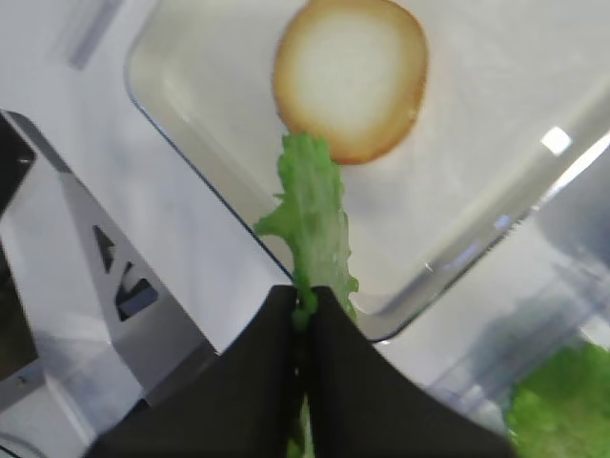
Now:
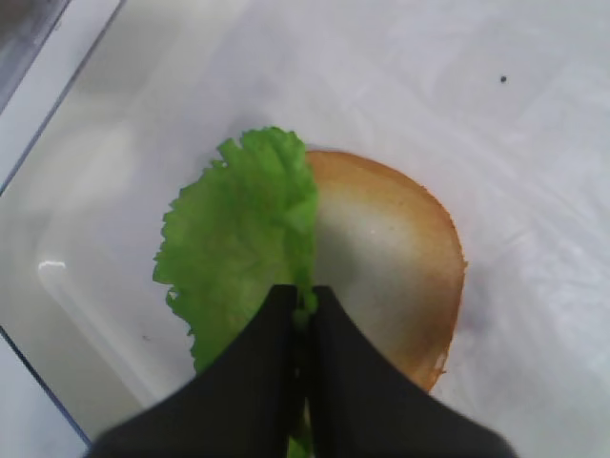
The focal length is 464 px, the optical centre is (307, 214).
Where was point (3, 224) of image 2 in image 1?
[151, 53]
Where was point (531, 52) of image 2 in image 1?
out of view
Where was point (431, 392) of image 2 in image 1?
[410, 146]
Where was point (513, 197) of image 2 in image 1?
[467, 23]
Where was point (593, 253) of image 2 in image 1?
[510, 53]
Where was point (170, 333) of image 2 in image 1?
[252, 125]
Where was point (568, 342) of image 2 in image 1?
[492, 108]
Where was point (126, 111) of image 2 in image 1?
out of view
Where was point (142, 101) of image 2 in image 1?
out of view
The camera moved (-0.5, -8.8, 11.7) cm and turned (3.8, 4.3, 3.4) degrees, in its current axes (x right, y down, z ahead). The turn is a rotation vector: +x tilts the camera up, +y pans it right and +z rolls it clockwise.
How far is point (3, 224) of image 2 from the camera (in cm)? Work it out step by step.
Same point in image 1: (151, 53)
Lens distortion: small
Corrected for the turn = (151, 53) rotated by (-3.8, -4.3, -3.4) degrees = (106, 93)
Shift in y = 93 - 224 = -131 px
Pixels from centre = 93 - 214 = -121 px
Depth = (focal length * move down - pixels from centre * move ahead) / shift = (464 * (-8.8) - (-121) * 11.7) / (-131) = (-4083.2 - (-1415.7)) / (-131) = -2667.5 / (-131) = 20.4 cm
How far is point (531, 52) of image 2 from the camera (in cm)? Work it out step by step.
Same point in image 1: out of view, so can't triangulate
Estimated depth ~ 15.4 cm
